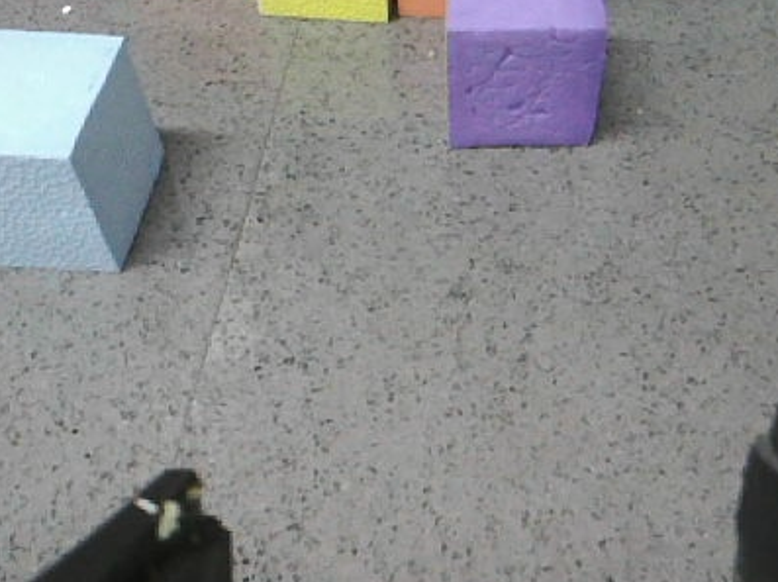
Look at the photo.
> Required end-effector translation to the purple cube seen at x=526, y=24 (millimeters)?
Using the gripper's own axes, the move from the fingertips to the purple cube seen at x=526, y=24 is 20 millimeters right, 31 millimeters up and 258 millimeters forward.
